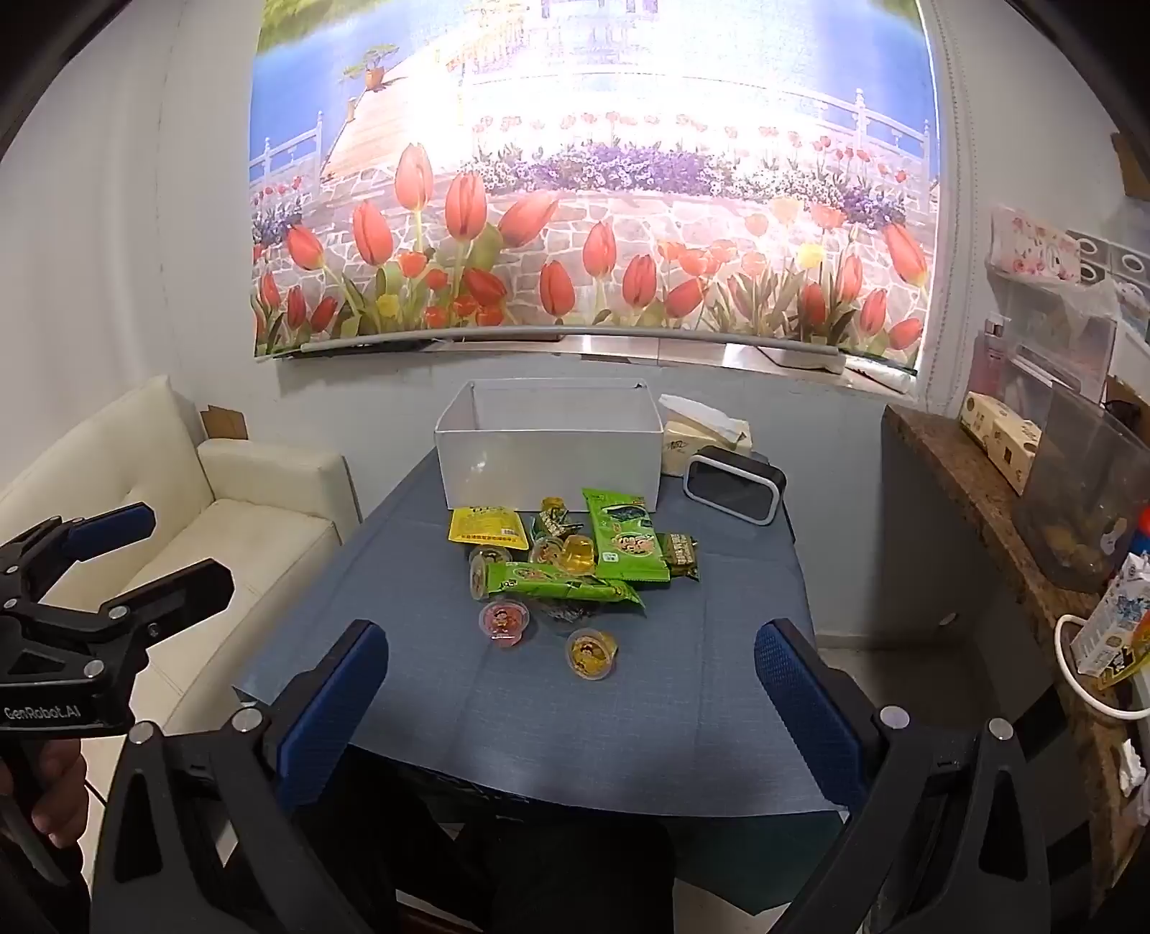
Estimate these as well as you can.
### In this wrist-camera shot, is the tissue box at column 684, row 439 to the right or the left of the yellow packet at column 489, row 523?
right

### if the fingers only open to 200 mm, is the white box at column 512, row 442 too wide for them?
yes

